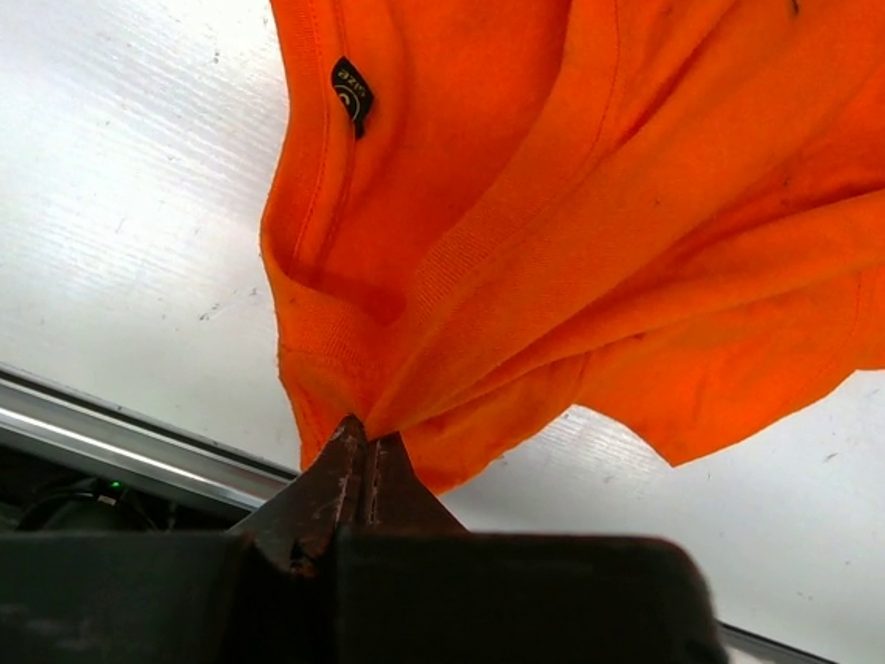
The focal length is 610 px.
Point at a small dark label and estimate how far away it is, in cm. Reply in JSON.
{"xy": [352, 93], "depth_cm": 20.2}
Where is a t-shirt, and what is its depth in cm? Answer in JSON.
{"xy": [519, 270], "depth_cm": 20.5}
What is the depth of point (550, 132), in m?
0.206
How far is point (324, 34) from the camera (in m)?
0.199
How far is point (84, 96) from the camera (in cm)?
21.6
